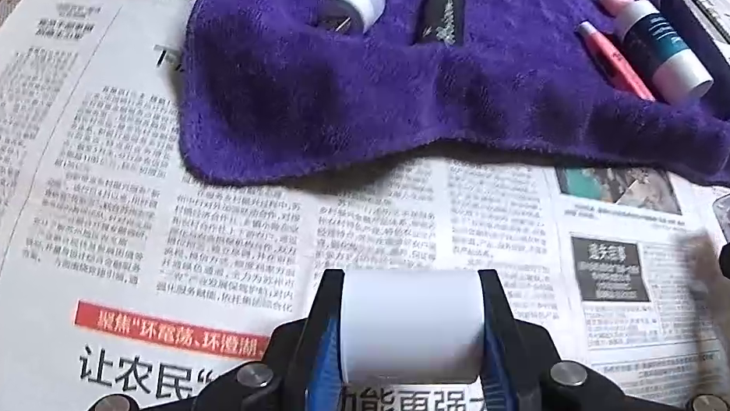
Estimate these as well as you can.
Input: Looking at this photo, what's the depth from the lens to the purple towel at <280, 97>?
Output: 15.3 centimetres
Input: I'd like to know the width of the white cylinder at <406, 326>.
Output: 3.0 centimetres
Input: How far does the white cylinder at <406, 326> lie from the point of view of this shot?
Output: 9.4 centimetres
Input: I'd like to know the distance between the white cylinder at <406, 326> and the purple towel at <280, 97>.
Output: 9.1 centimetres
